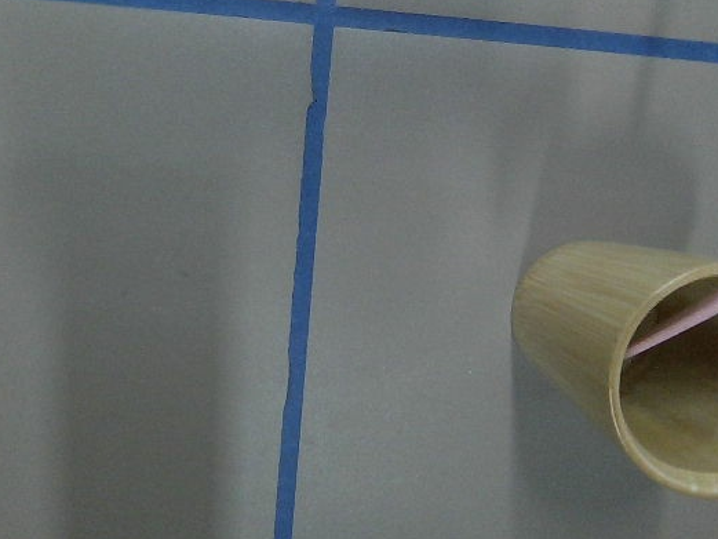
> how far away is the spot at column 381, row 17 from the camera in this shot
The spot at column 381, row 17 sits about 32.4cm away.
> What's the camera's distance to the spot at column 269, row 226?
Close to 33.5cm.
> Please tell me the depth of the spot at column 367, row 145 as seen from the camera.
33.1cm or so.
> please estimate depth for the spot at column 295, row 441
It's roughly 35.0cm from the lens.
> Need depth of the spot at column 33, row 292 from the camera.
Estimated at 33.6cm.
> is the camera less than 20cm away from the spot at column 170, row 244
Answer yes or no.
No.
